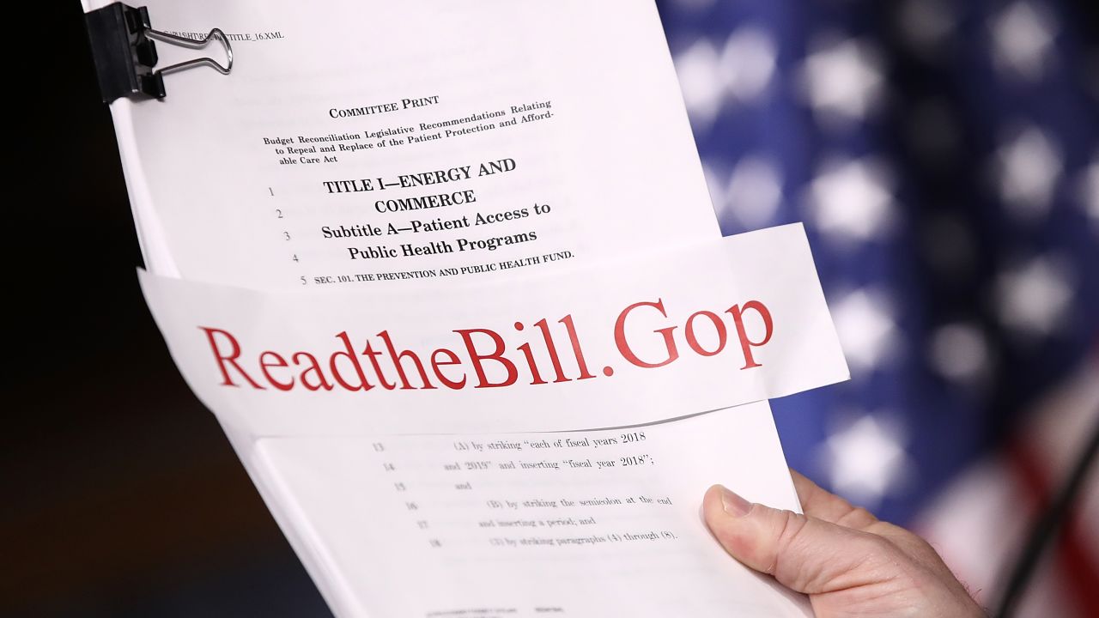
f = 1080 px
What's the camera's distance to the metal clip handle @ <195, 46>? No need to be exact. ~41 centimeters.
wondering how long the white paper sheet @ <510, 347> is
No need to be exact. ~26 centimeters.
